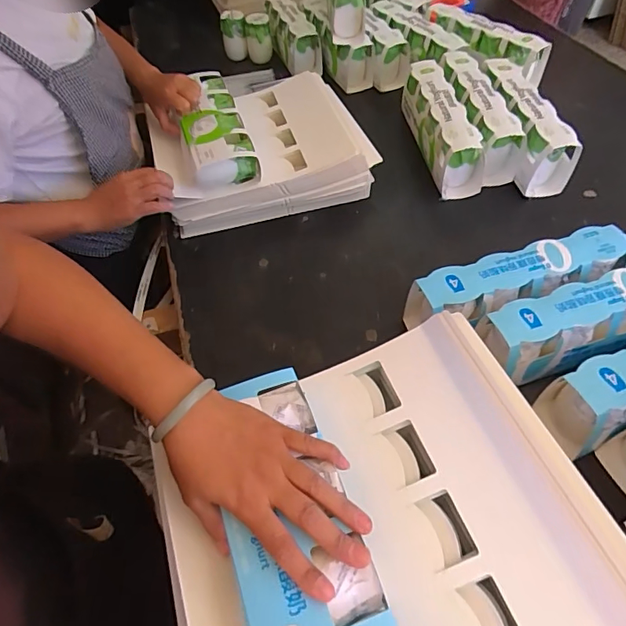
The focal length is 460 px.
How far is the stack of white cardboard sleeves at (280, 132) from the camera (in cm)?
83.0
